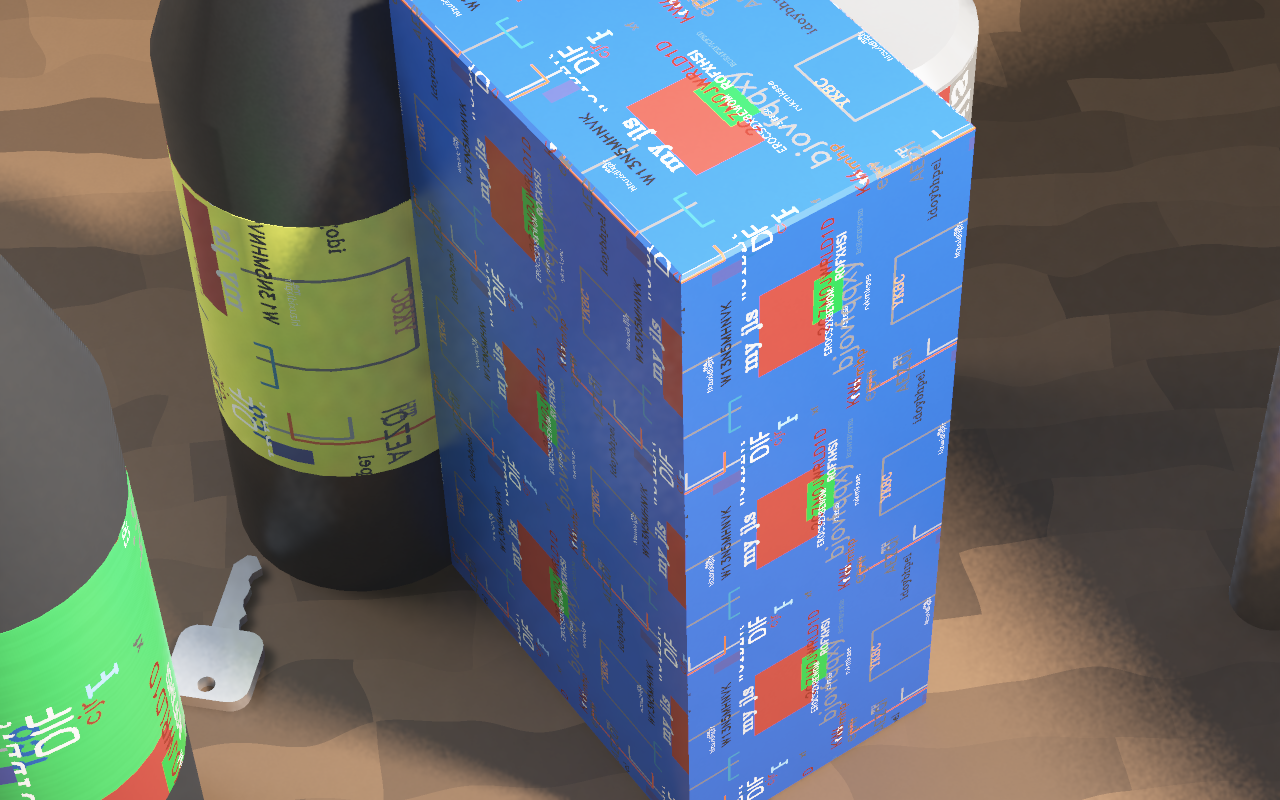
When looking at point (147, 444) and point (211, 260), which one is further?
point (147, 444)

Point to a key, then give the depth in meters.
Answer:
[222,649], 0.649 meters

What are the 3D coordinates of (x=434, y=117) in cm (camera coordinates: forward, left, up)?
(54.9, 3.8, 5.2)

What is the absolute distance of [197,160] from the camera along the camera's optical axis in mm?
574

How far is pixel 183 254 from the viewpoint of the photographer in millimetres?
732

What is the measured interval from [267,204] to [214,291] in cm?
3.8

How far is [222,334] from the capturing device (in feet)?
2.01

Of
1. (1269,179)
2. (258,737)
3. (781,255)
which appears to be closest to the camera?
(781,255)

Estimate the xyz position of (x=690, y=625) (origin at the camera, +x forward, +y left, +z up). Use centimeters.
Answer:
(56.0, -0.9, -4.2)

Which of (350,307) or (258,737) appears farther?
(258,737)

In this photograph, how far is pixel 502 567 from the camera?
637mm

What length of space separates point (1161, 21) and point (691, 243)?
322 mm

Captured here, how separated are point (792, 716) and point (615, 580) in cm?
5.3

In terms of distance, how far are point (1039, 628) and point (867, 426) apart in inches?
4.66

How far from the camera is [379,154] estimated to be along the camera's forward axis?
56.7 centimetres

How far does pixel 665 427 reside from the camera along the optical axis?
523mm

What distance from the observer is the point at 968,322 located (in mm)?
712

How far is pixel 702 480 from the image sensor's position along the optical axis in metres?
0.53
